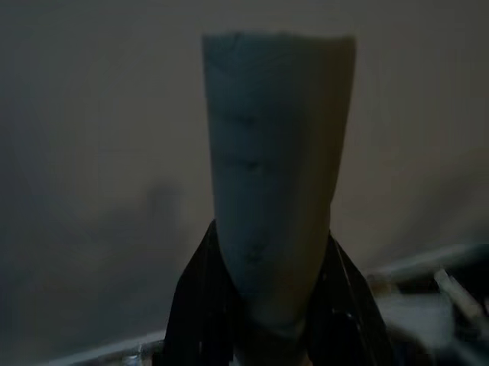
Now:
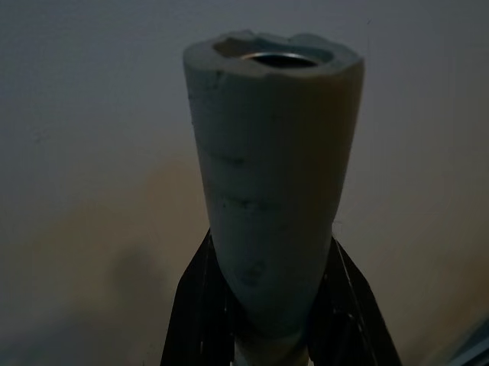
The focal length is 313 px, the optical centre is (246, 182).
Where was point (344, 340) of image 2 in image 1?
on the gripper
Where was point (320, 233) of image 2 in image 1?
on the gripper
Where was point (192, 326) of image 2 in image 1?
on the gripper
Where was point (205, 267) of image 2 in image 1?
on the gripper
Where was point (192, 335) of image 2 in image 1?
on the gripper
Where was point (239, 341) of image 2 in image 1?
on the gripper
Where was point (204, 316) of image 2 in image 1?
on the gripper
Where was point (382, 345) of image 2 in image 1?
on the gripper
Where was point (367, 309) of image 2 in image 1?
on the gripper
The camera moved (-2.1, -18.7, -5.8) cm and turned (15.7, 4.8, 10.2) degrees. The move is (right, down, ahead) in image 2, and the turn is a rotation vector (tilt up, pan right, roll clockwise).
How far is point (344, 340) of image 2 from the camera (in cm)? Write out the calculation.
Same point in image 1: it moves with the camera, so can't triangulate
Depth by eye ≈ 6.4 cm
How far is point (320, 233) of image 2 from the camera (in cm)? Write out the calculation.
Same point in image 1: it moves with the camera, so can't triangulate
Depth by eye ≈ 5.9 cm
